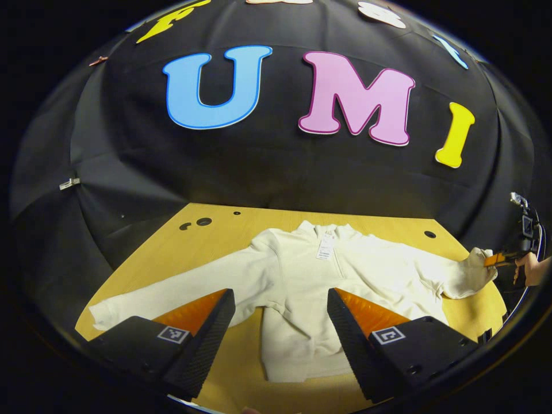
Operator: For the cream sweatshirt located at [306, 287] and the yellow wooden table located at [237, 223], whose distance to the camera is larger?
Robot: That's the yellow wooden table.
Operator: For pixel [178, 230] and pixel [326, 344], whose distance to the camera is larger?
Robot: That's pixel [178, 230].
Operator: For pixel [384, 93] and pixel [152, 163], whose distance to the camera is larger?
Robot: That's pixel [152, 163].
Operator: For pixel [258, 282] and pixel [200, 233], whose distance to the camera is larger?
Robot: That's pixel [200, 233].
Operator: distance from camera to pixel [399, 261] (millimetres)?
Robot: Depth: 382 mm.
